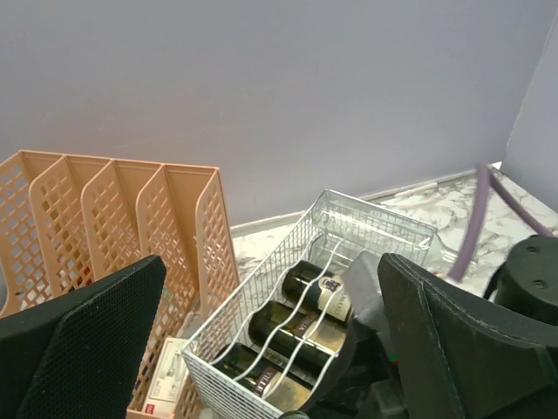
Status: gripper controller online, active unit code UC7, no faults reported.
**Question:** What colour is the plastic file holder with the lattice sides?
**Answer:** Peach orange

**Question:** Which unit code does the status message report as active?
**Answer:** The active unit code is UC7.

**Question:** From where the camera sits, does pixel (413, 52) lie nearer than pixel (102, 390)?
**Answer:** Nope

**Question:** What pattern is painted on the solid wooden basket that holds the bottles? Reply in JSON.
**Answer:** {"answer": "The basket holding the bottles is not solid wood; it is an open wire basket."}

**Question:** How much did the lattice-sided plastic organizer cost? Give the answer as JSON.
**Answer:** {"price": null, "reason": "The photo does not show what the organizer cost."}

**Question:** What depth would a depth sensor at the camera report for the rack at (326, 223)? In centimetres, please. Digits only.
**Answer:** 64.9

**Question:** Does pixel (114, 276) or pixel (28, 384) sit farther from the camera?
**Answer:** pixel (114, 276)

